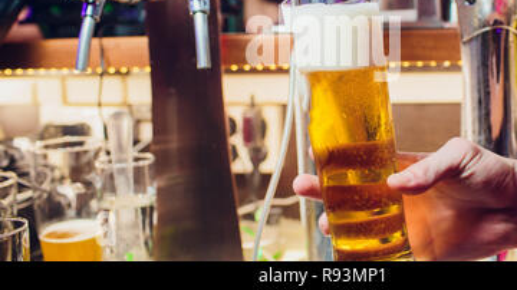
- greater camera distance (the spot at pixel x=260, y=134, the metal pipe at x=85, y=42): spot at pixel x=260, y=134
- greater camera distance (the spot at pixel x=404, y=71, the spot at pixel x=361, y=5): spot at pixel x=404, y=71
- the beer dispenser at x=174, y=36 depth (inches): 38.1
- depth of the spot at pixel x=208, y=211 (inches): 37.7
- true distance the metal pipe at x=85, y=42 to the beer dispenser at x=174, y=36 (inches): 6.3
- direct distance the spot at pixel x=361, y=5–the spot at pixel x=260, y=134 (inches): 17.4
